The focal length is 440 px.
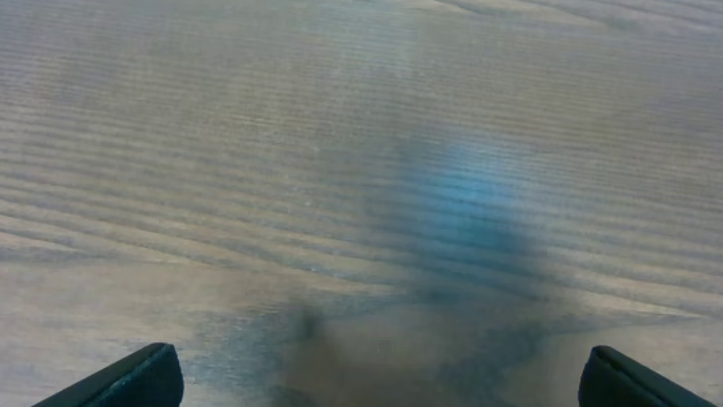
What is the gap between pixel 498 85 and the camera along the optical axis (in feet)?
0.79

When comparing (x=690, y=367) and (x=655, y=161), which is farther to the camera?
(x=655, y=161)

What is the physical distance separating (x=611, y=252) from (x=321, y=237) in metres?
0.13

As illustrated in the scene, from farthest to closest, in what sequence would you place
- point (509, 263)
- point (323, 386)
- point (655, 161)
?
point (655, 161), point (509, 263), point (323, 386)

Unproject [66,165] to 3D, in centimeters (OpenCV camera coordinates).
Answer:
(-14.1, -1.8, 21.3)

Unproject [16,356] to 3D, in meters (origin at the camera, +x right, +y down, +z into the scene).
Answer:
(-0.133, 0.059, 0.171)

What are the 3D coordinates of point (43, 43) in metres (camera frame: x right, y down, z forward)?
(-0.179, -0.090, 0.253)

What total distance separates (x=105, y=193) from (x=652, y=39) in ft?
1.04

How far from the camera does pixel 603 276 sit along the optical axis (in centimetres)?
18.7

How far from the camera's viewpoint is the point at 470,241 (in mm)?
195

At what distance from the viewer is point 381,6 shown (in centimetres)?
27.2

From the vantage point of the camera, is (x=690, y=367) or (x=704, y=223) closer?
(x=690, y=367)

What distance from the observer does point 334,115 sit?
0.754 ft

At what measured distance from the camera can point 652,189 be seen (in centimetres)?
20.9

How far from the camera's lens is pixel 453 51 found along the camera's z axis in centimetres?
25.3

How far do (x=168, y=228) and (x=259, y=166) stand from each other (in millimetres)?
49

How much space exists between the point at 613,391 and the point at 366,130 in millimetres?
168

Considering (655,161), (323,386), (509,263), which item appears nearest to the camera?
(323,386)

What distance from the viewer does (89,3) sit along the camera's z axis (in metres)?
0.27

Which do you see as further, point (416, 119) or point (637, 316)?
point (416, 119)

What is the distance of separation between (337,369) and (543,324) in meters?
0.09

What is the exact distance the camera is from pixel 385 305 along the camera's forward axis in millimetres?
181

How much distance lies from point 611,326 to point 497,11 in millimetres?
197
